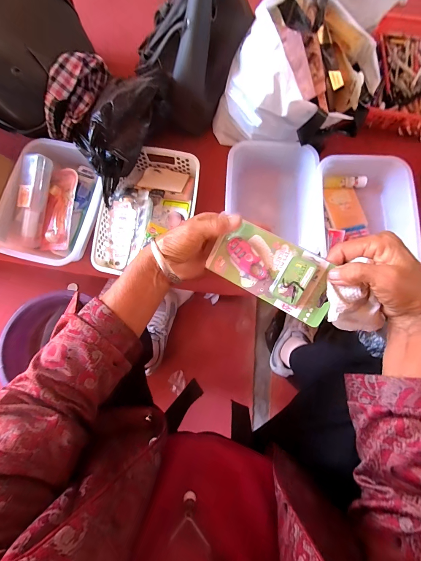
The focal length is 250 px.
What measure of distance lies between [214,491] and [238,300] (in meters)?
0.544

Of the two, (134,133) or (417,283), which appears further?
(134,133)

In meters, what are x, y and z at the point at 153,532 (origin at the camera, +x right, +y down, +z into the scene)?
(-0.041, 0.181, 0.182)

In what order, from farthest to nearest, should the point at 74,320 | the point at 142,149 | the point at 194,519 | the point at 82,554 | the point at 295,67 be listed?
the point at 142,149, the point at 295,67, the point at 74,320, the point at 194,519, the point at 82,554

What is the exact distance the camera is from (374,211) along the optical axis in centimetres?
64.1

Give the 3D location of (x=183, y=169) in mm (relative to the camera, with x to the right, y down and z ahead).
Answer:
(-65, -269, 614)

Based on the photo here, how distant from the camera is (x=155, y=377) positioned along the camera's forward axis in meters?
0.719

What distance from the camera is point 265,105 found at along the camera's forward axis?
510 millimetres

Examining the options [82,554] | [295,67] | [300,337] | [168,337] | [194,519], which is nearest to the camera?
[82,554]

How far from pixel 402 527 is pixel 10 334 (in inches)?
32.40

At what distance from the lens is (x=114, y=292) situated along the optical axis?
0.280 meters

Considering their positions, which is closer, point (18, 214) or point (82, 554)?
point (82, 554)

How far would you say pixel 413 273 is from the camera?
0.746 ft

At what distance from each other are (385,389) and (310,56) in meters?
0.589

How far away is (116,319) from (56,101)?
1.875 ft

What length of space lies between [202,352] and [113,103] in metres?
0.631

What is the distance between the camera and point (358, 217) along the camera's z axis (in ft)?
2.031

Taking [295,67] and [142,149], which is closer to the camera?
[295,67]

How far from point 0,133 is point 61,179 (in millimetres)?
262

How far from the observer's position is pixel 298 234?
642 mm

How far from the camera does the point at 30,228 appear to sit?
0.587 meters

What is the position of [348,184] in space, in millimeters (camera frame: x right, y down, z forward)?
(338, -237, 622)

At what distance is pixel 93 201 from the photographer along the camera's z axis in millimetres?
583
